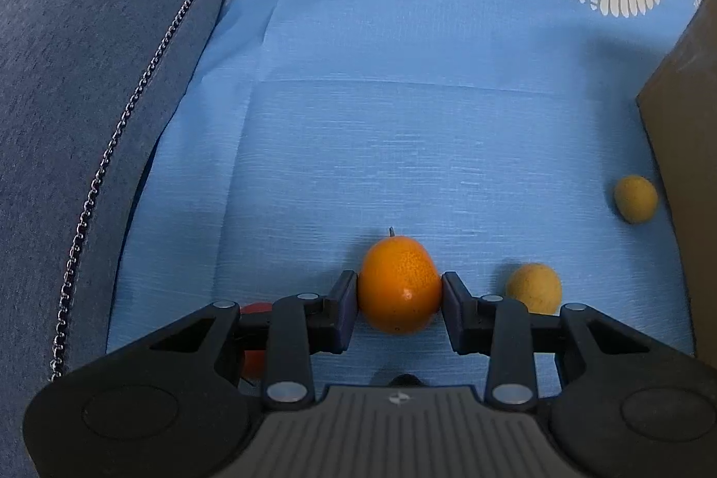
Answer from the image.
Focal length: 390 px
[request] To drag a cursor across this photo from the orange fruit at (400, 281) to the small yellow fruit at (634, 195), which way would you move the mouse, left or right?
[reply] right
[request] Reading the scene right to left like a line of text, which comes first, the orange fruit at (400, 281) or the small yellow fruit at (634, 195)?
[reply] the small yellow fruit
